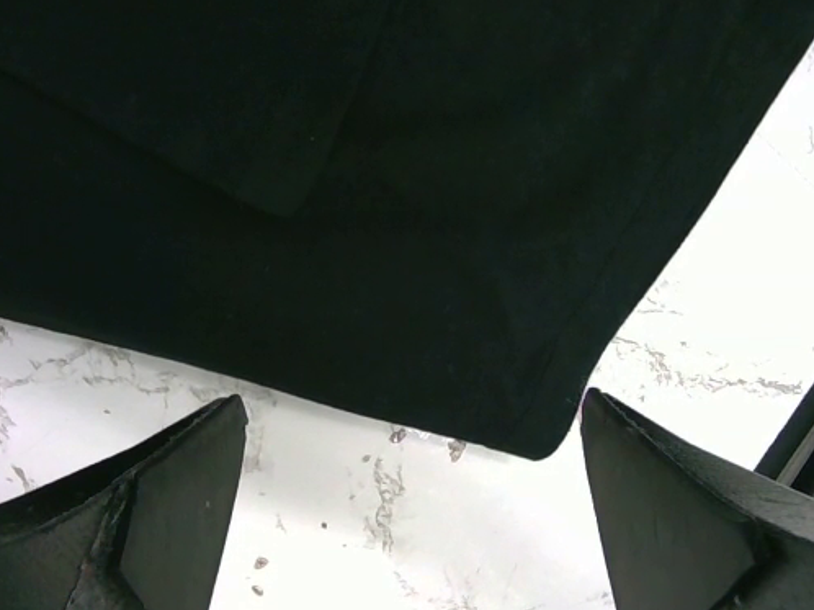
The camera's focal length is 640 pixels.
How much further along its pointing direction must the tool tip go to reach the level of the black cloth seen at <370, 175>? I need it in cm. I'd say 9.4 cm.
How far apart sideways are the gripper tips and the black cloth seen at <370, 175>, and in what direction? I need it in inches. 0.6 in to the left or so.
